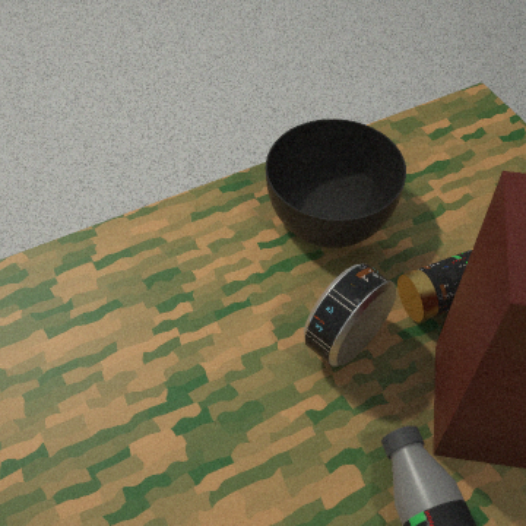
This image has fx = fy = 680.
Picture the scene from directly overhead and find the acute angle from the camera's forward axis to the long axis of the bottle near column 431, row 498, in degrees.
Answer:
15
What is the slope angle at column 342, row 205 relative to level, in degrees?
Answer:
0
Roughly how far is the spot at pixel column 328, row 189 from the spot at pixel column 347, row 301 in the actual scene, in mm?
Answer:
203
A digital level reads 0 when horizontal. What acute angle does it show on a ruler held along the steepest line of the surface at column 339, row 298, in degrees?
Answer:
22
